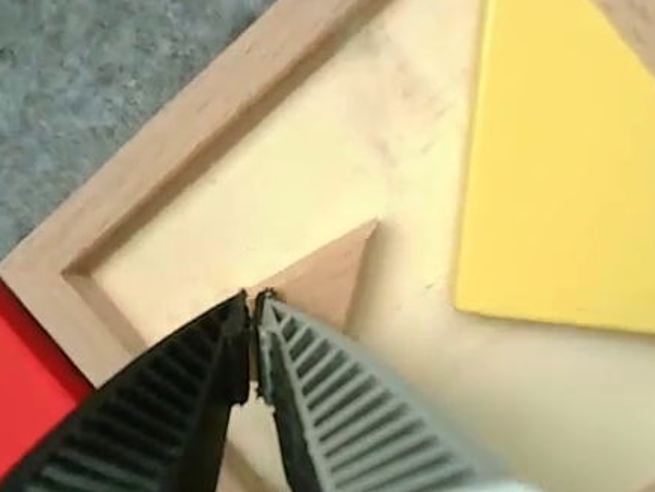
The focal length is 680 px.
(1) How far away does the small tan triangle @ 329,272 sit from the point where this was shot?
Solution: Around 0.124m.
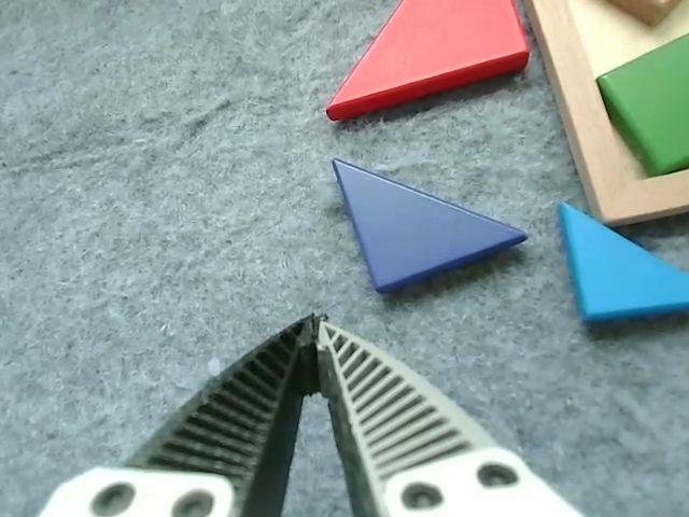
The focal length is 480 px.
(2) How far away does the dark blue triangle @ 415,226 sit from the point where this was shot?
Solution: Around 0.147m.
